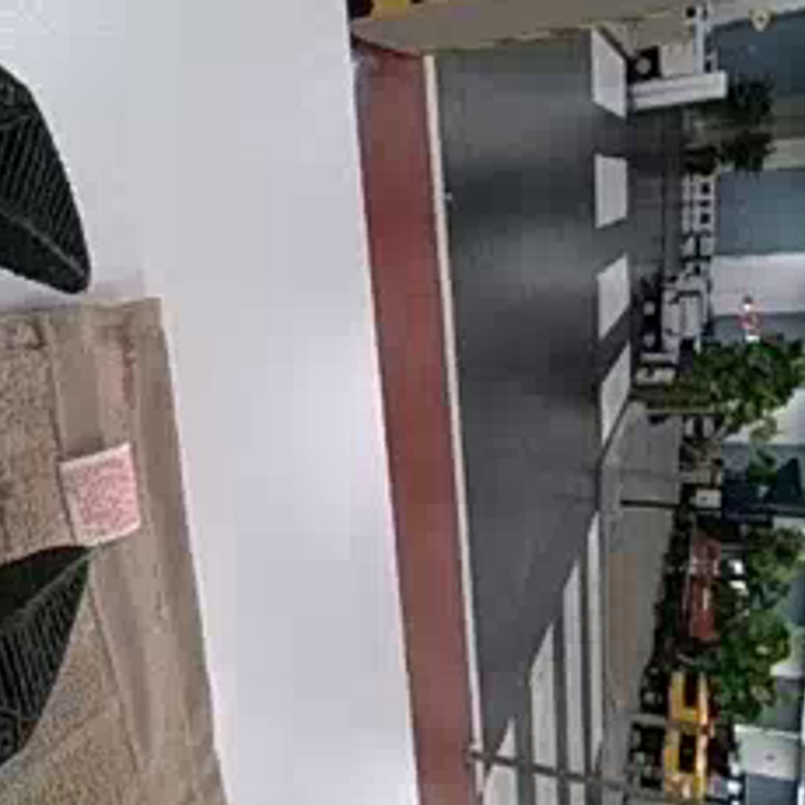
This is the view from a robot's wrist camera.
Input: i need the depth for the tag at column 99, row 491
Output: Approximately 22.2 cm.
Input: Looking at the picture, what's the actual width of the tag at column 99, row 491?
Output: Approximately 2.0 cm.
